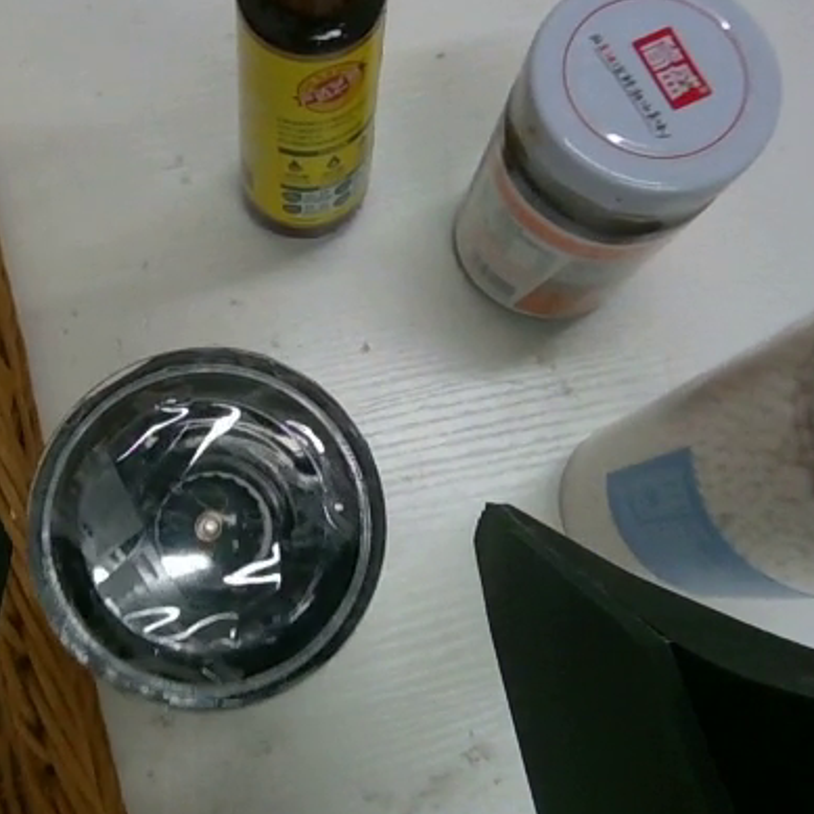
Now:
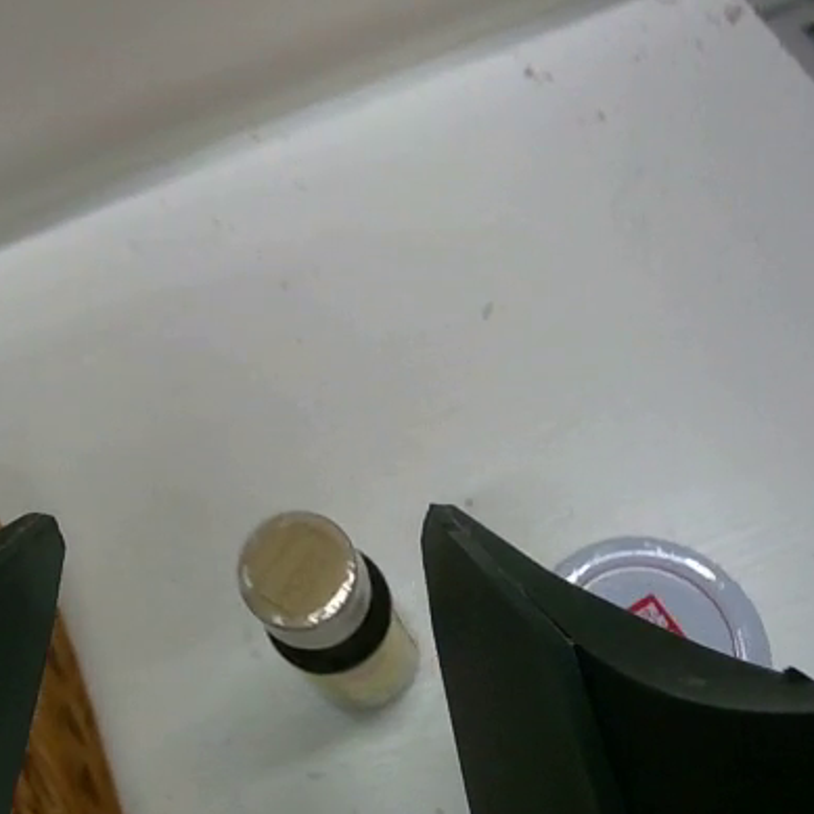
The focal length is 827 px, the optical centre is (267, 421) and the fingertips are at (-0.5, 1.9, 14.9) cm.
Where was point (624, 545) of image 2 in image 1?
out of view
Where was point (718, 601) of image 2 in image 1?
[739, 47]
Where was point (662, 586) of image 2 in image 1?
[680, 18]
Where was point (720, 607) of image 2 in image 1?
[741, 52]
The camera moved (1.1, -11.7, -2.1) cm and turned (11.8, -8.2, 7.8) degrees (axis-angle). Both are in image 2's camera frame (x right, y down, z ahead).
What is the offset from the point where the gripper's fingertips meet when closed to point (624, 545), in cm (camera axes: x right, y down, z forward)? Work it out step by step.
Match in image 1: out of view, so can't triangulate
Depth by eye ~ 22.9 cm
Right of the camera = (x - centre x) * depth / focal length = (624 - 267) * 22.9 / 827 = 9.9 cm
Down from the camera = (y - centre y) * depth / focal length = (545 - 421) * 22.9 / 827 = 3.4 cm
Offset = (right, down, depth) - fingertips = (9.9, 3.4, 22.9) - (-0.5, 1.9, 14.9) = (10.4, 1.5, 8.0) cm
Between the fingers? no
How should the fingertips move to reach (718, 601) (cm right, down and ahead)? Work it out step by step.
Match in image 1: (739, 47)
Lens distortion: small
With the camera's turn undone = (739, 47) rotated by (-11.8, 8.2, -7.8) degrees = (818, 146)
Parallax in y = 146 - 601 = -455 px
Pixels from centre = 146 - 421 = -275 px
Depth = (focal length * move down - pixels from centre * move ahead) / parallax = (827 * (-11.7) - (-275) * (-2.1)) / (-455) = (-9675.9 - 577.5) / (-455) = -10253.4 / (-455) = 22.5 cm
Right of the camera ~ 12.4 cm
Down from the camera ~ 5.0 cm
Offset = (right, down, depth) - fingertips = (12.4, 5.0, 22.5) - (-0.5, 1.9, 14.9) = (12.9, 3.1, 7.6) cm
Between the fingers? no
